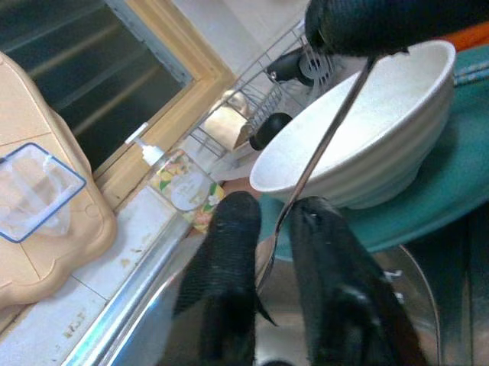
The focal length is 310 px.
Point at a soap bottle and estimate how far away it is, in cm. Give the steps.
Pixel: (177, 178)
Opposite edges: (159, 193), (191, 158)
Span in the image = √((191 - 159)² + (193 - 158)²) = 47 px
True span ≈ 7.1 cm
Distance = focal length × true span / span in the image = 310 × 7.1 / 47 = 46.8 cm
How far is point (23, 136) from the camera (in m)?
0.48
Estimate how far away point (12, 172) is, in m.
0.43
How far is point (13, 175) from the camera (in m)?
0.42
